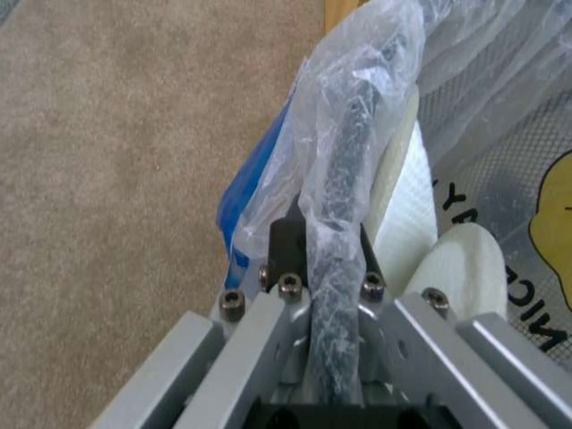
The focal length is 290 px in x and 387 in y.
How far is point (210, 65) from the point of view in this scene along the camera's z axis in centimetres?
49.8

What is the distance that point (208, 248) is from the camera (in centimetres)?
36.9

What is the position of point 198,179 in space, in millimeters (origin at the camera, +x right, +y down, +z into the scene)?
(-123, -38, 406)

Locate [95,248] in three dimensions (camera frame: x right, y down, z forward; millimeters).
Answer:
(-230, 30, 347)

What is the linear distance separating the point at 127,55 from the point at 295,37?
299 mm

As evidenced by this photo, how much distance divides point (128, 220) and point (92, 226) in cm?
4.2

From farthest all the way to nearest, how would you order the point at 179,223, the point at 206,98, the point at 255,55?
the point at 255,55 → the point at 206,98 → the point at 179,223

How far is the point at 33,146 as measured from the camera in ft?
1.275

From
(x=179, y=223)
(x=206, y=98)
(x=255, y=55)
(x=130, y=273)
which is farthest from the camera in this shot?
(x=255, y=55)

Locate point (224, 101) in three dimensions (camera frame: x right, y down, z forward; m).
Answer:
(-0.100, -0.138, 0.470)

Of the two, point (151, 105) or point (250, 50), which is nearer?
point (151, 105)

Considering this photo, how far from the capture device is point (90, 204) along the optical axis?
1.206 feet

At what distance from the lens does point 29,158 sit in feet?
1.248

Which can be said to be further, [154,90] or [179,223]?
[154,90]

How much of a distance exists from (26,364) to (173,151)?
244 millimetres

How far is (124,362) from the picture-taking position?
0.305m

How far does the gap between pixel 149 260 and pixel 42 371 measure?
5.03 inches

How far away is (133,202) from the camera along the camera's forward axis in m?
0.377

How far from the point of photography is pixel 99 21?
0.502 metres

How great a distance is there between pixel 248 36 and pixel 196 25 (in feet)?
0.313

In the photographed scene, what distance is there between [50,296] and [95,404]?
0.354 feet

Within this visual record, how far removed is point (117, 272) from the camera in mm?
339

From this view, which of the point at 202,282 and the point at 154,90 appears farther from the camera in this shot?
the point at 154,90
